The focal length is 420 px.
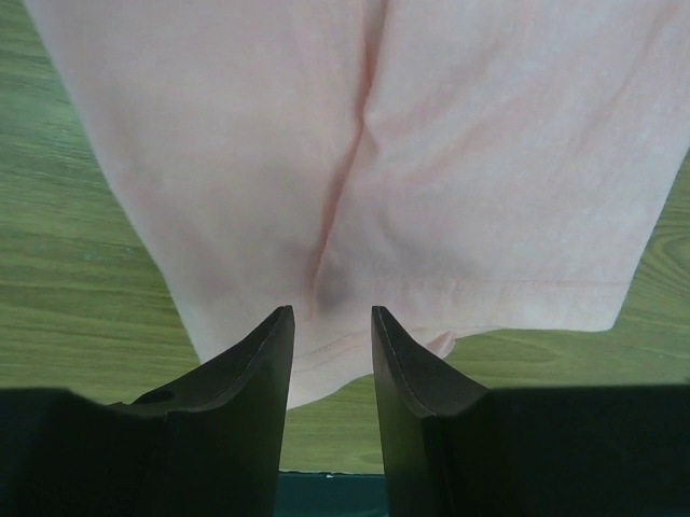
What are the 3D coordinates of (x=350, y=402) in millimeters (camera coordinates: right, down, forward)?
(2, 75, 224)

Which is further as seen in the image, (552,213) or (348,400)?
(348,400)

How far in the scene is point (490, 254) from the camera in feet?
0.607

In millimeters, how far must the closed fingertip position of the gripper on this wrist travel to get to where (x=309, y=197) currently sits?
45

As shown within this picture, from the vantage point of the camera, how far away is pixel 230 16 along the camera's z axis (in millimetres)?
122

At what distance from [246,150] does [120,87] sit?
41mm

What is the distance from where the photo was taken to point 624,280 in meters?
0.193

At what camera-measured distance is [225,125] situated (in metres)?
0.139

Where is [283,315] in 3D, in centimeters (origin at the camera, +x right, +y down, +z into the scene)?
(-2.1, 1.7, 13.5)

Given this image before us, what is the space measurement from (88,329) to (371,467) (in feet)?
0.589

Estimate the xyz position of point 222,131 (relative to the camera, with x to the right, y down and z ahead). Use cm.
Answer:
(-4.2, -4.3, 14.0)

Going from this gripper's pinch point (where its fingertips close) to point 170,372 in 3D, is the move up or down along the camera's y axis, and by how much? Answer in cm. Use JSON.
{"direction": "down", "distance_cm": 3.2}

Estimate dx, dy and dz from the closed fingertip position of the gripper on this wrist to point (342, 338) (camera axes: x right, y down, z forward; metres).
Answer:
(0.003, 0.017, 0.048)

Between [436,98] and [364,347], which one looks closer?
[436,98]

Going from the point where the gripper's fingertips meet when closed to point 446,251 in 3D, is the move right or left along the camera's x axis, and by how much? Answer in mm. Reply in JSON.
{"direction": "right", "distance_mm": 48}

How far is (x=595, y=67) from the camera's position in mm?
147

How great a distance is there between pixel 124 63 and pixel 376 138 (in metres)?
0.082

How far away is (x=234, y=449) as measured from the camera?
6.9 cm

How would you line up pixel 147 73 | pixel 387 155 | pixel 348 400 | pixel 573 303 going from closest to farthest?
pixel 147 73 < pixel 387 155 < pixel 573 303 < pixel 348 400

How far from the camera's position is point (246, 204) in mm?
155

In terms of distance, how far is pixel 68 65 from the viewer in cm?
12.3

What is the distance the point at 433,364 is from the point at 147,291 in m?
0.125

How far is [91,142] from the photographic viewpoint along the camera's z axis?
0.444 ft

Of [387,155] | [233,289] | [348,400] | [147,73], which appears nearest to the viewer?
[147,73]

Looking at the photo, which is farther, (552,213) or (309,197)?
(552,213)

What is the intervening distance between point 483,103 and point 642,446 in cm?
13.8

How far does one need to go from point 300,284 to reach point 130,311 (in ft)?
0.229
